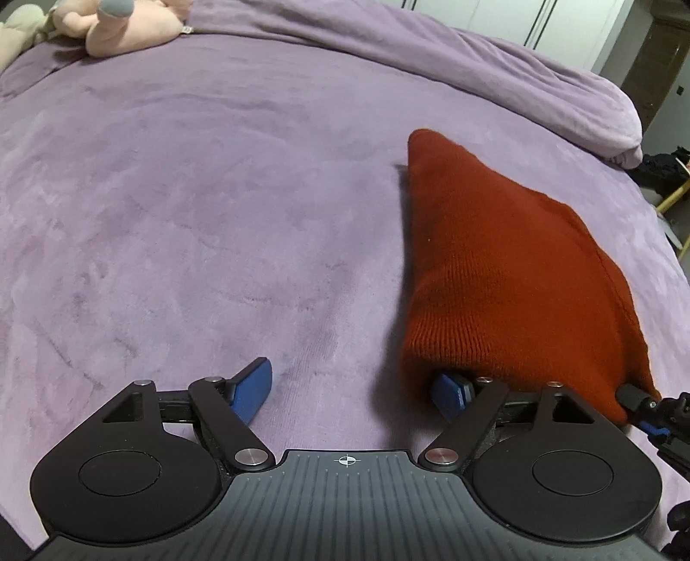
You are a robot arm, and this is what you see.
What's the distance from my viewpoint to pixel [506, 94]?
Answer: I'd say 23 inches.
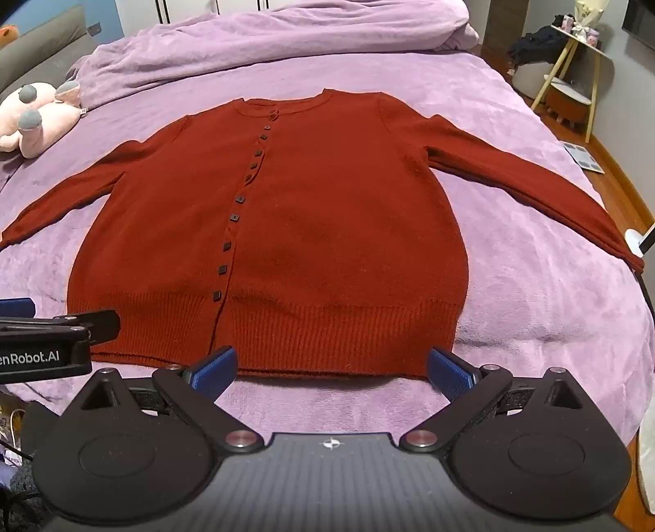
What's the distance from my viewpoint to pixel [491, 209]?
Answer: I'd say 13 inches.
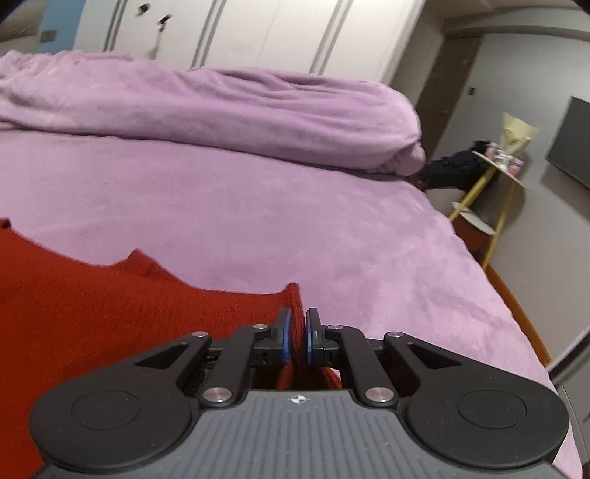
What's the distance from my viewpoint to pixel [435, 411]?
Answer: I'd say 2 inches.
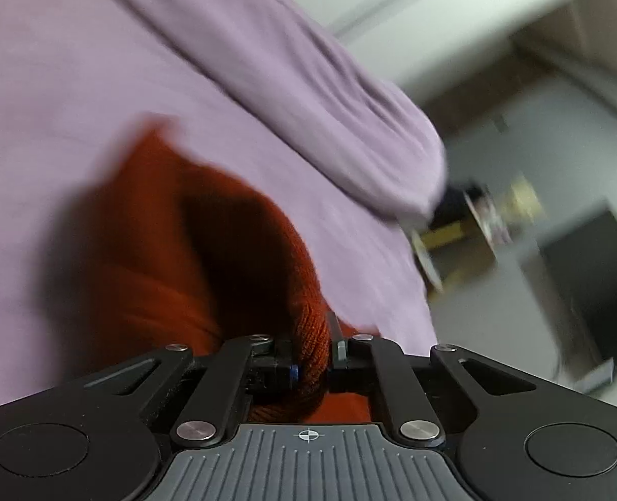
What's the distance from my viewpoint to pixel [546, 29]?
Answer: I'd say 101 inches.
